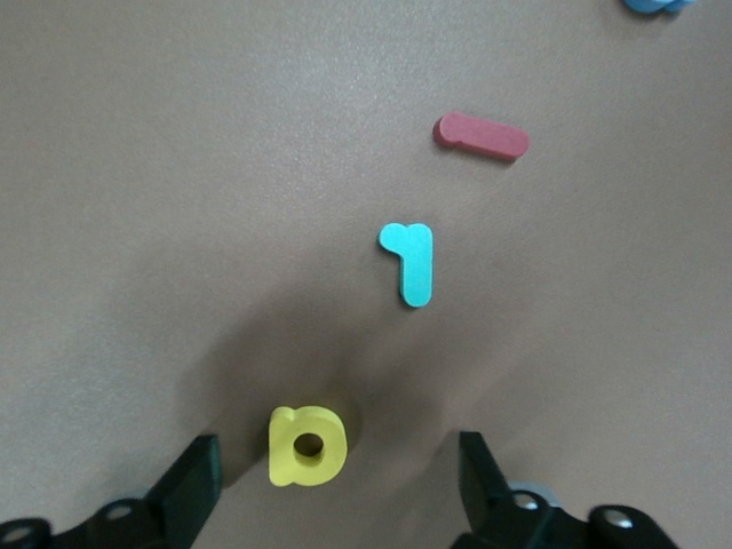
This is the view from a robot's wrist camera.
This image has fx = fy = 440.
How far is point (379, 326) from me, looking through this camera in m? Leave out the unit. 0.148
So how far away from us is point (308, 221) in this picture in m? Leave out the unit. 0.141
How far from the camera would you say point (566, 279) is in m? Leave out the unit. 0.152
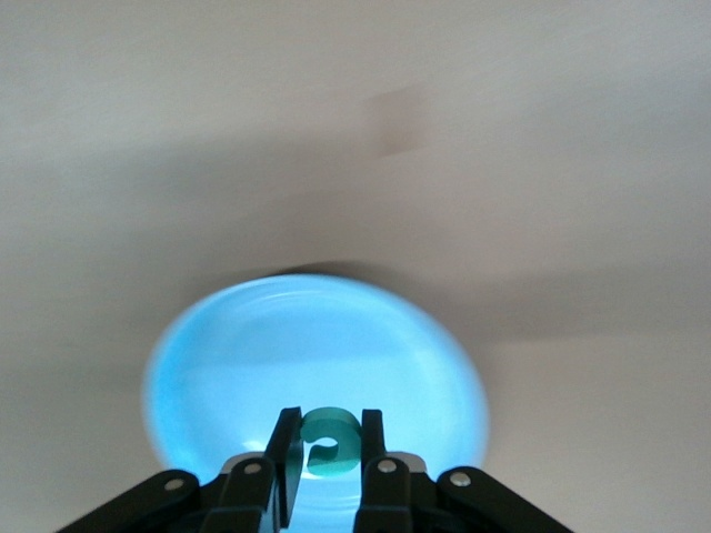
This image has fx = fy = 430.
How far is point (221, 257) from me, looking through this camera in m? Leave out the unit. 0.251
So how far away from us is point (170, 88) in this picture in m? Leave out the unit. 0.222
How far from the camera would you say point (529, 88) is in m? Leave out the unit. 0.208
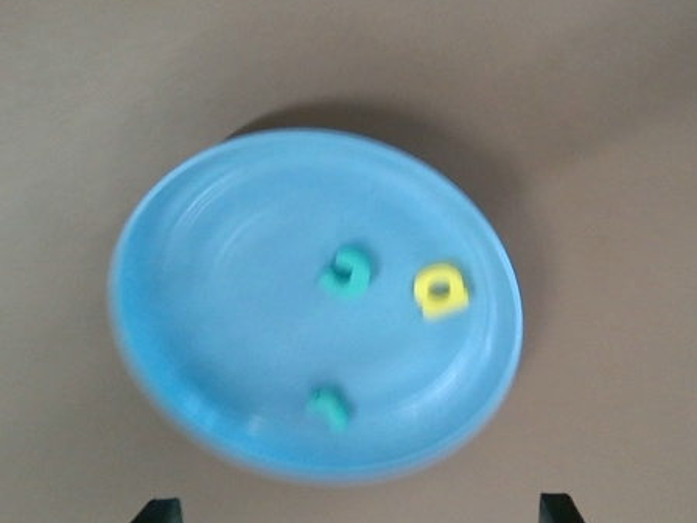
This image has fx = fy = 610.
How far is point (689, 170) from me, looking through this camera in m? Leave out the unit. 0.260
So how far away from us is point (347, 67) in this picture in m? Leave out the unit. 0.261
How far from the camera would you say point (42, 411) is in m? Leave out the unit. 0.377
